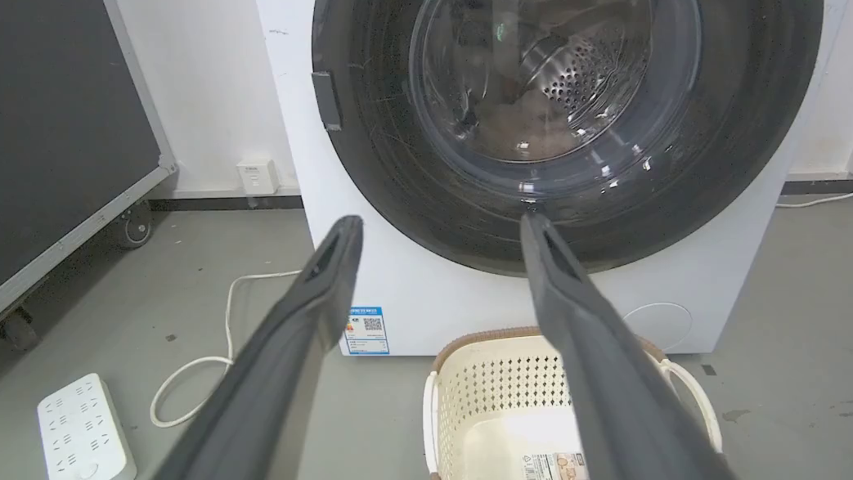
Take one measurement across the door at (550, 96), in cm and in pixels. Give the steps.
Physical size ≈ 47.6 cm
Endpoints: (334, 96), (803, 96)
Size in the image = 803 - 334 = 469 px
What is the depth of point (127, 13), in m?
0.940
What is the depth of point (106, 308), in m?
0.861
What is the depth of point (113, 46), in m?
0.921
